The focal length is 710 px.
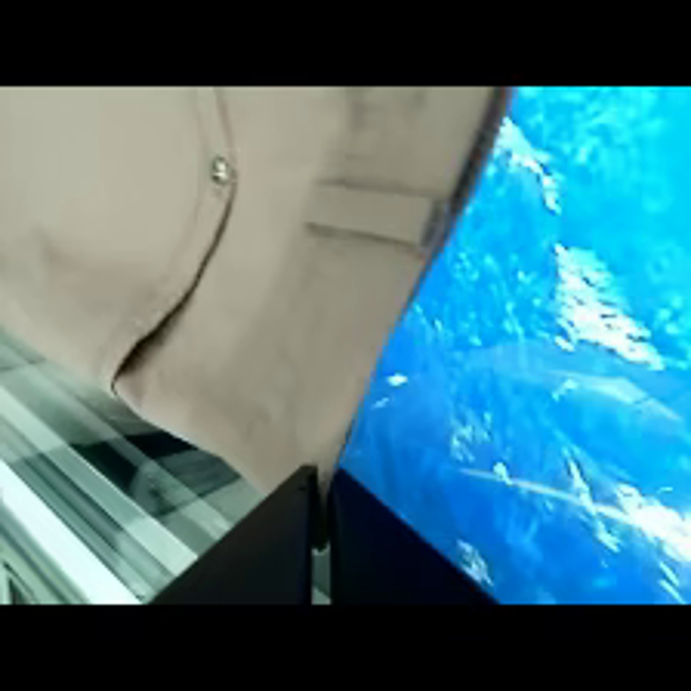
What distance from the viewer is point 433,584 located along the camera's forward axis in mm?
132

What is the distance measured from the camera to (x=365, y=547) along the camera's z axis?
14.7 cm
